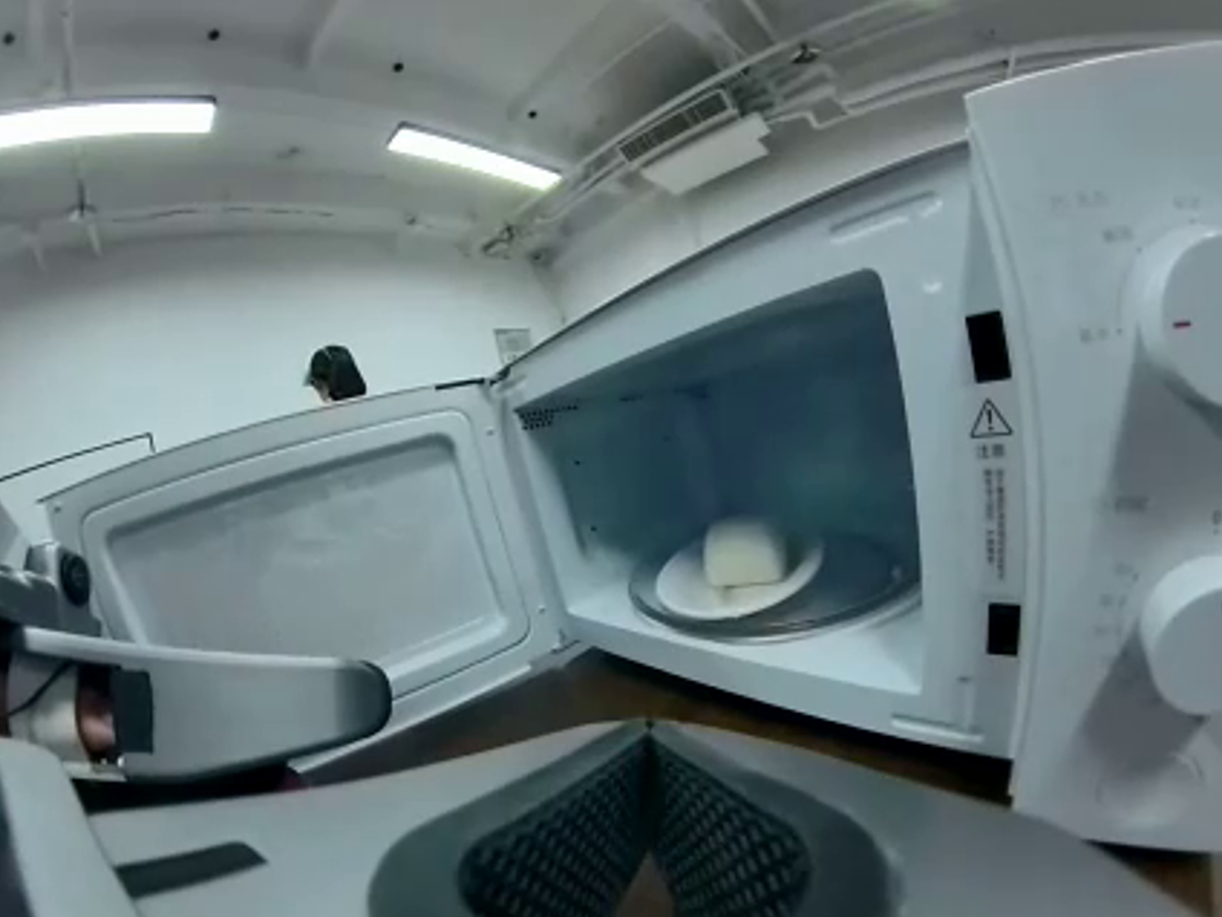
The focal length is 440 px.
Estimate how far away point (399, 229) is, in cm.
305.3
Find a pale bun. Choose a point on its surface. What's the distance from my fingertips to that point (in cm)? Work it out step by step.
Where the fingertips would meet: pixel (635, 721), depth ≈ 10.7 cm
Pale bun: pixel (742, 557), depth ≈ 31.3 cm
Ahead = object depth − fingertip depth = 31.3 − 10.7 = 20.6 cm
Right of the fingertips ≈ 6.5 cm
Down from the fingertips ≈ -2.2 cm
Distance = √(ahead² + right² + down²) = √(20.6² + 6.5² + (-2.2)²) = 21.7 cm
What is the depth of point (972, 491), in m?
0.139
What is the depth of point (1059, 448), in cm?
9.5
